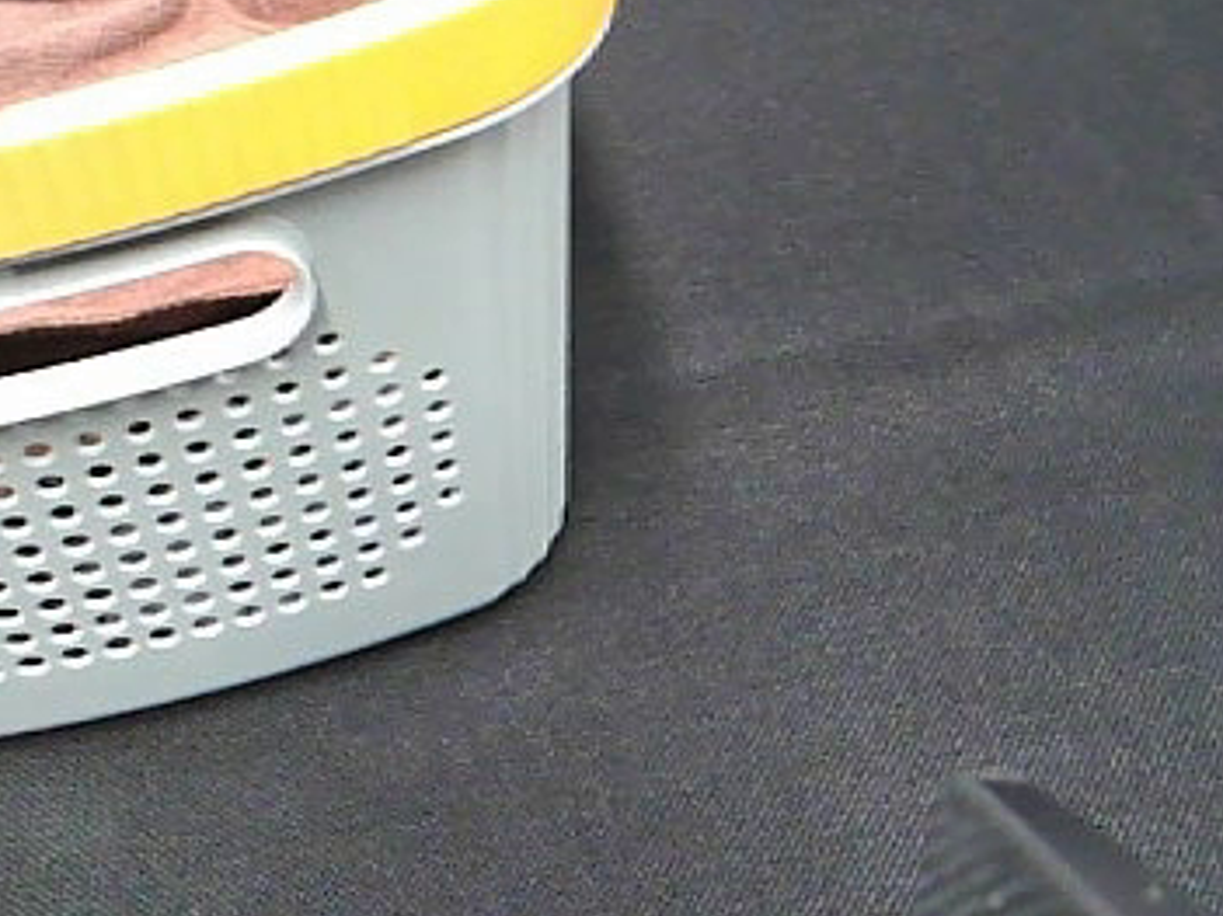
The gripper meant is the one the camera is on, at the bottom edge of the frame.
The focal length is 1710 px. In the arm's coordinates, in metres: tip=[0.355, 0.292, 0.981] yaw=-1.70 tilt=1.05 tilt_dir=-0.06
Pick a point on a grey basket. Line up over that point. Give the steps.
Grey basket: pixel (203, 444)
Spot straight below the gripper: below the picture
Gap right in the picture ≈ -0.062 m
Gap up in the picture ≈ 0.173 m
Picture right, in the arm's axes = (cos(yaw), sin(yaw)) = (cos(-1.70), sin(-1.70)) = (-0.129, -0.992)
Picture up, in the arm's axes = (-sin(yaw), cos(yaw)) = (0.992, -0.129)
Move = gap right · picture right + gap up · picture up = -0.062 · (-0.129, -0.992) + 0.173 · (0.992, -0.129) = (0.180, 0.039) m
Target = tip + move = (0.355, 0.292) + (0.180, 0.039) = (0.535, 0.331) m
Distance to move = √(0.180² + 0.039²) = 0.184 m
Lined up before the move (within 0.02 m)? 0.184 ≥ 0.02, so no
